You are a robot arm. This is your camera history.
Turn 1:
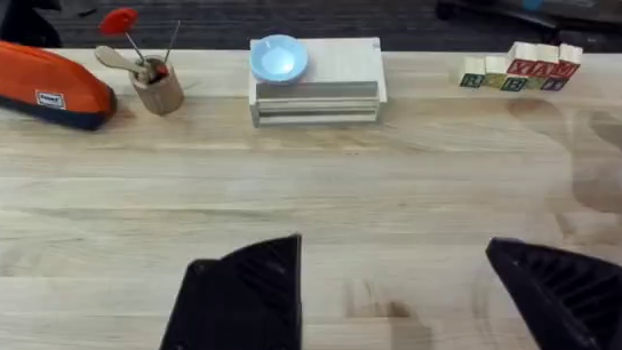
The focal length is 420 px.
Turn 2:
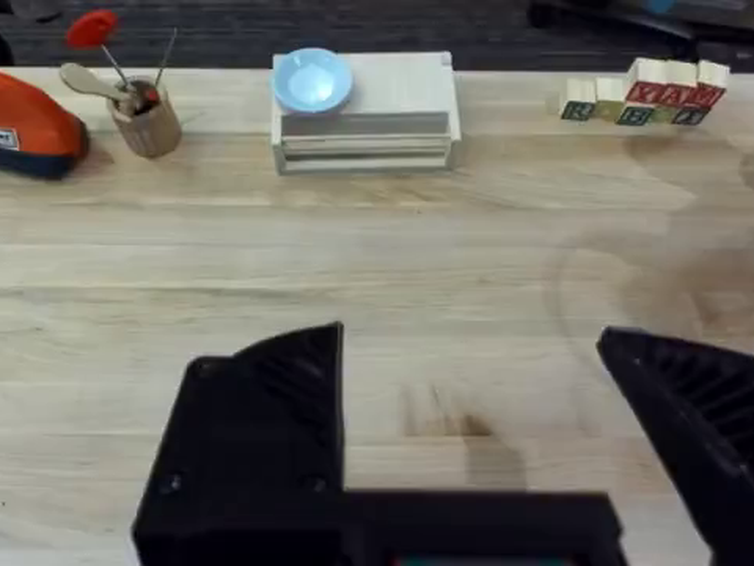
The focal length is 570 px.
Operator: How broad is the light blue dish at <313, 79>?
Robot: 7.9 cm
